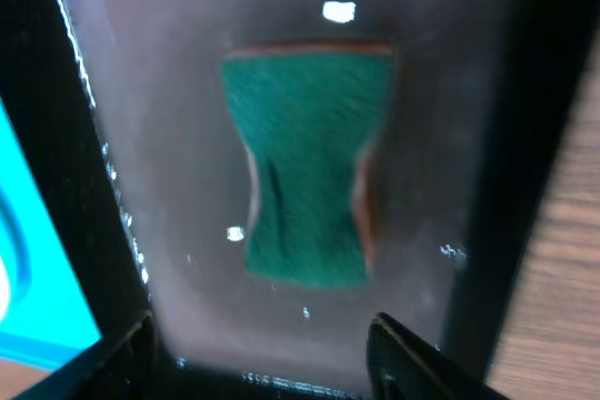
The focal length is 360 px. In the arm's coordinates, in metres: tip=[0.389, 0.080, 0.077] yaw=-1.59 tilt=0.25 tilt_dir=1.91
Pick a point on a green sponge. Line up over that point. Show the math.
Green sponge: pixel (306, 90)
Going straight down, the gripper lands at: (292, 223)
Offset right in the image ≈ 0.002 m
Offset up in the image ≈ 0.050 m
Image right, in the arm's axes = (cos(yaw), sin(yaw)) = (cos(-1.59), sin(-1.59)) = (-0.019, -1.000)
Image up, in the arm's axes = (-sin(yaw), cos(yaw)) = (1.000, -0.019)
Move = offset right · image right + offset up · image up = 0.002 · (-0.019, -1.000) + 0.050 · (1.000, -0.019) = (0.050, -0.003) m
Goal = tip + move = (0.389, 0.080) + (0.050, -0.003) = (0.439, 0.077) m
Length of the move = √(0.050² + (-0.003)²) = 0.050 m
Already lined up (within 0.02 m)? 0.050 ≥ 0.02, so no
